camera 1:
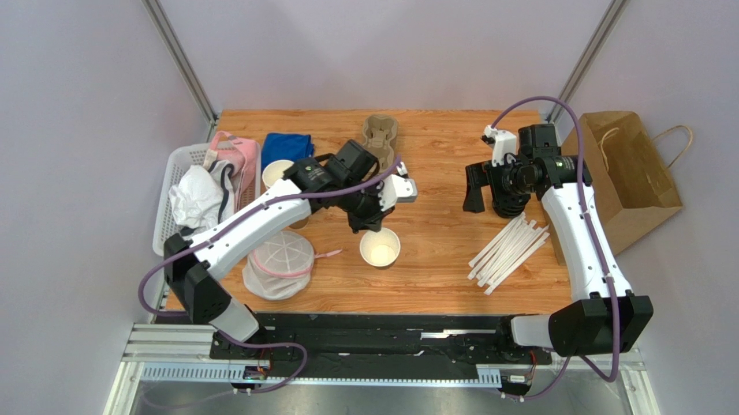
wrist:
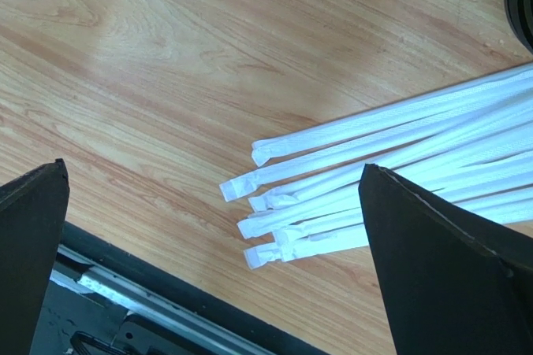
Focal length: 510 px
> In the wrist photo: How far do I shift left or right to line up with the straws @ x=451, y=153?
0.155 m to the right
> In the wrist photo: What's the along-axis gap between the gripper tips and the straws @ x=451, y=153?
0.109 m
